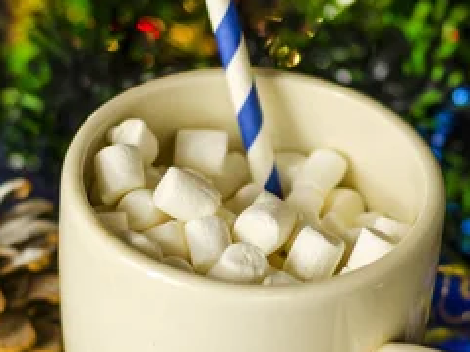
> Which one's further back, the spot at (272, 6) or the pile of marshmallow?
spot at (272, 6)
> Need depth of the mug rim from the camera. Measure in centimetres.
43.6
> Is the spot at (146, 115) at less than 30 centimetres from the camera?
Nope.
> Does the spot at (146, 343) fall at a range of less than 30 centimetres from the camera?
Nope.
> What is the Euclidean distance between the mug rim located at (236, 288) and the pile of marshmallow located at (236, 209), in centimetres?
5.9
> how far away is the spot at (174, 207) from the camera in this shot
Measure in centimetres.
46.9
